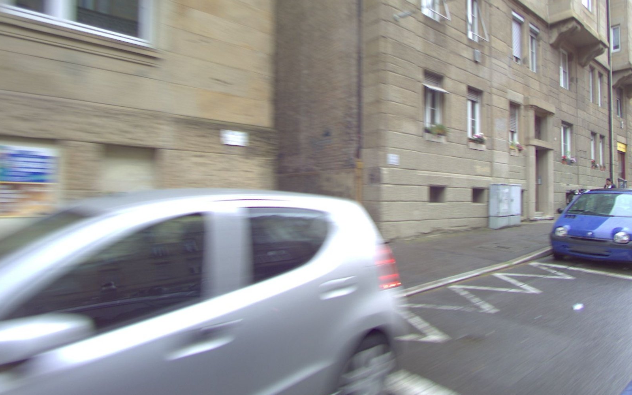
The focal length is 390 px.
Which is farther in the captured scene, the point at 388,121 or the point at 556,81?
the point at 556,81

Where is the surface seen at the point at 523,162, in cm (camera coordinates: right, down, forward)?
(737, -120, 1357)

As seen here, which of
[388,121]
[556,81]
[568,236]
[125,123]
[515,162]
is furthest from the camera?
[556,81]

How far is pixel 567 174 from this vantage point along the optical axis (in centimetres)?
1612

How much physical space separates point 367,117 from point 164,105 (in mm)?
4937

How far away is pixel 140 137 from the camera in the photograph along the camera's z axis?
5.74m

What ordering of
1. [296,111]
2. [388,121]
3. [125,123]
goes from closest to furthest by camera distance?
[125,123]
[388,121]
[296,111]

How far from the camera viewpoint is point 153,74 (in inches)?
233

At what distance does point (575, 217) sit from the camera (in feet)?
25.2

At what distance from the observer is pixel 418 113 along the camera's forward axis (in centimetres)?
987

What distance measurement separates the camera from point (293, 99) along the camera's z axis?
1192 cm

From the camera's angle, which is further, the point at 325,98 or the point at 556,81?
the point at 556,81

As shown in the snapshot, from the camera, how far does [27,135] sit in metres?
5.05

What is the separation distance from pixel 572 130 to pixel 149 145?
18.1 metres

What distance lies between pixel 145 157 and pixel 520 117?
42.1 feet

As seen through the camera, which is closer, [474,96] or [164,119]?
[164,119]

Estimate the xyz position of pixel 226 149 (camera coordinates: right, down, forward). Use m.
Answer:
(-1.48, -0.77, 6.60)

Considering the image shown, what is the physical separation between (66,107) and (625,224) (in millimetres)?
9173

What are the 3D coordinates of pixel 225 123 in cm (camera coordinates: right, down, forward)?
(-150, -119, 654)

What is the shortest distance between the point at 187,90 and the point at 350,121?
15.3 feet

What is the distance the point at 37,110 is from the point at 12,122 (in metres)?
0.29

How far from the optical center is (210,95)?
21.2ft

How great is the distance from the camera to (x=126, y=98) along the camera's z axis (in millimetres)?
5710
